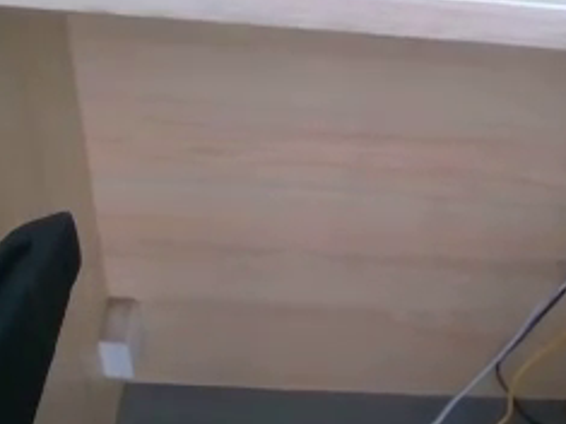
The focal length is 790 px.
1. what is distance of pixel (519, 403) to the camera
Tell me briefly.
Roughly 1.26 metres.
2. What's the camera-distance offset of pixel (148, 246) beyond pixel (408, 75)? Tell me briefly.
Around 0.18 metres, I think.
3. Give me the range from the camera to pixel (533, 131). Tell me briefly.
0.92 metres, roughly.
